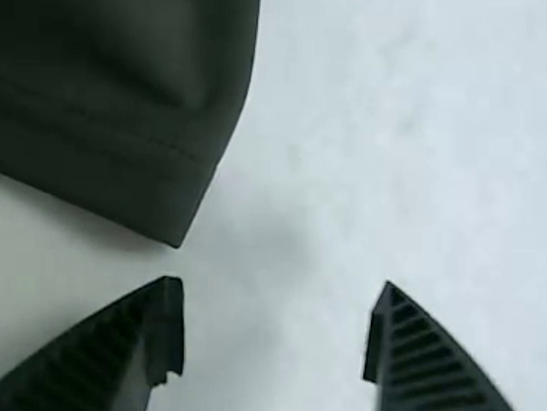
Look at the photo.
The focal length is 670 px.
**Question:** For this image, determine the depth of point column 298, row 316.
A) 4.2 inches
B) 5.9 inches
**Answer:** B)

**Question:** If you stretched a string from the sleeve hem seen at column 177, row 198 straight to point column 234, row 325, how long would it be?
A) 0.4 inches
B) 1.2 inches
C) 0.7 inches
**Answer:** B)

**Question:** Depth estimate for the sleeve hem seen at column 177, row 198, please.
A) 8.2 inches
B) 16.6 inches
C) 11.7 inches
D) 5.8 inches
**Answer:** D)

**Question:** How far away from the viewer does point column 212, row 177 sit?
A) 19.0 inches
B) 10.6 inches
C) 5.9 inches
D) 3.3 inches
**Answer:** C)

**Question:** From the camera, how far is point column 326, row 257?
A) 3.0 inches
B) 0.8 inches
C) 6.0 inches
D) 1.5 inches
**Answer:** C)

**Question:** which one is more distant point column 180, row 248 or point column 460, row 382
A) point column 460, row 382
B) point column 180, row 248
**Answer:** B)

